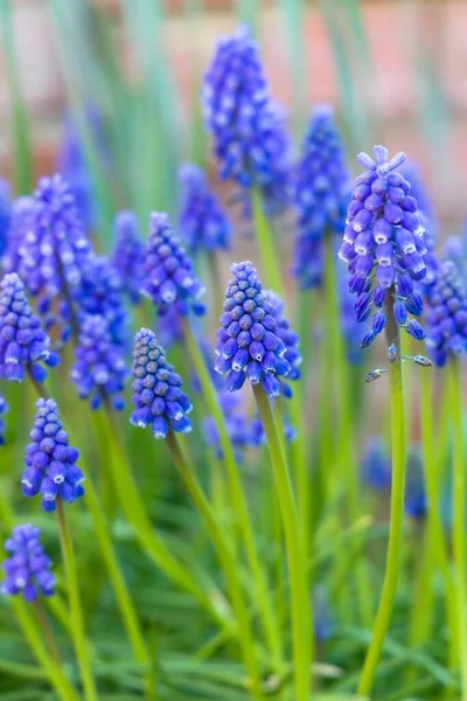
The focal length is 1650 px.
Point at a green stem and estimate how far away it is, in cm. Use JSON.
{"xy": [396, 507], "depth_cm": 42.4}
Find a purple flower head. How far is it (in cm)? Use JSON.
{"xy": [383, 244], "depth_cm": 38.7}
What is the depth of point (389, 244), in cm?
38.8
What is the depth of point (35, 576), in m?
0.474
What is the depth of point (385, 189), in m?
0.391
